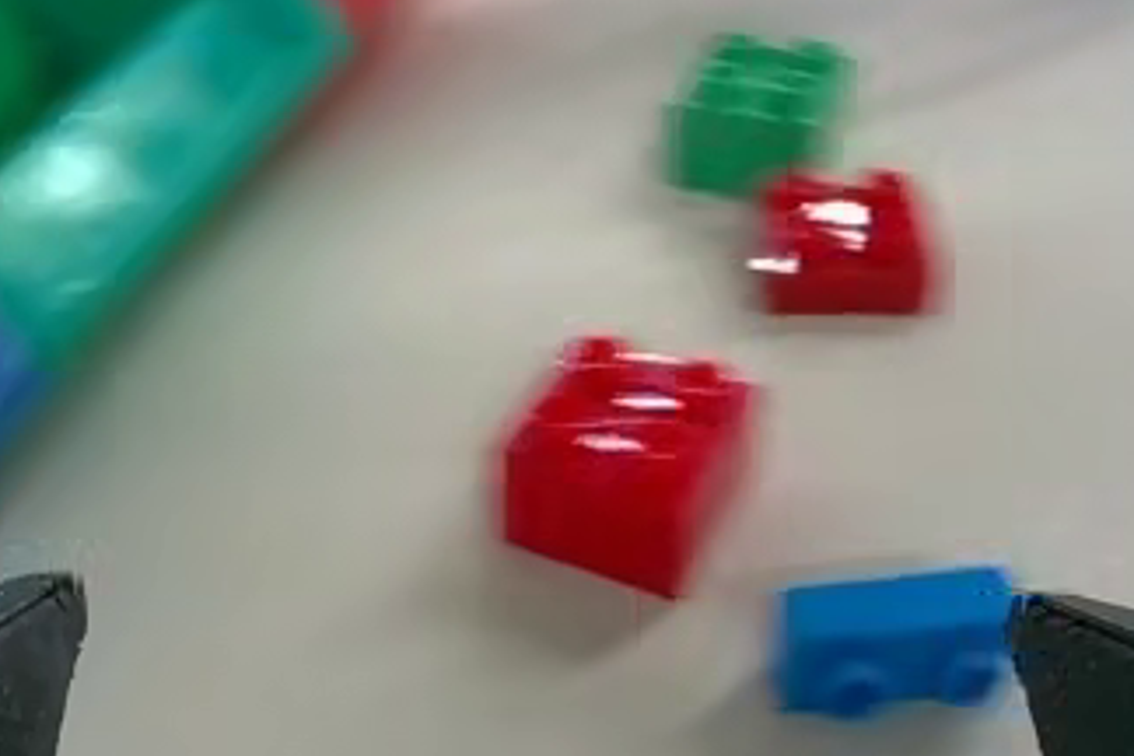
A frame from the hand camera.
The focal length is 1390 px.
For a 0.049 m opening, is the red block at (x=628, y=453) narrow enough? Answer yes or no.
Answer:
yes
